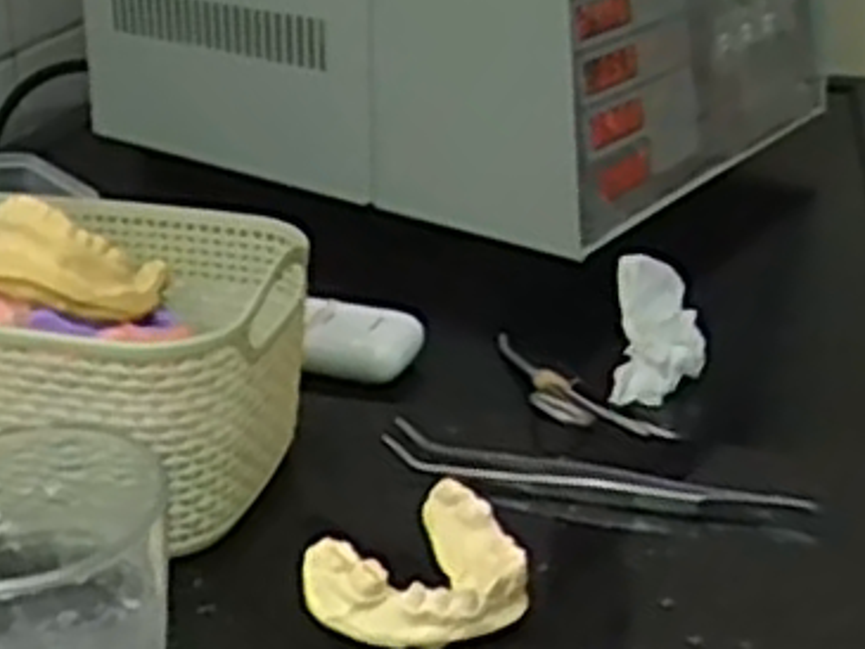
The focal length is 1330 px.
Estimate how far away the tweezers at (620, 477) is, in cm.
46.6
